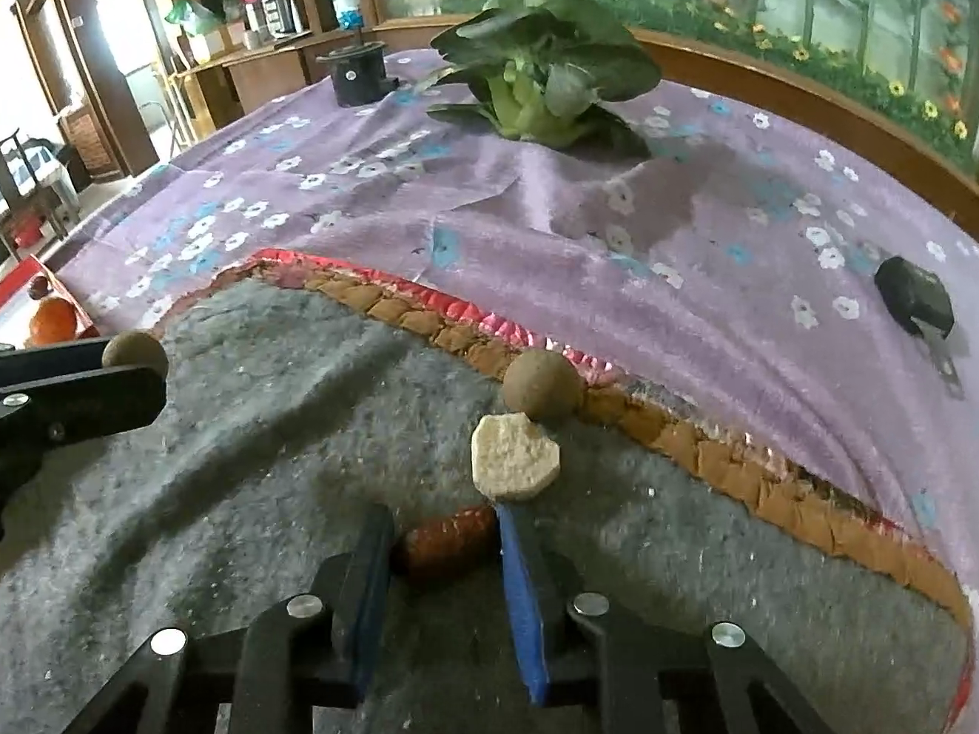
Could you tell me whether the small round brown fruit at column 542, row 383 would fit into a gap 4 centimeters wide?
A. No
B. Yes
B

